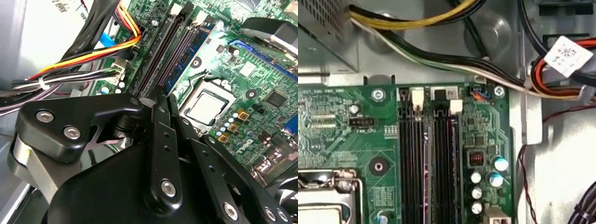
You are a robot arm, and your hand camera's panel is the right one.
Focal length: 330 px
- depth at point (409, 138): 195 millimetres
- distance camera to the green motherboard at (310, 130): 194 millimetres
- camera range to point (349, 177): 192 millimetres
- d(the green motherboard at (310, 130), point (389, 133)): 49 millimetres
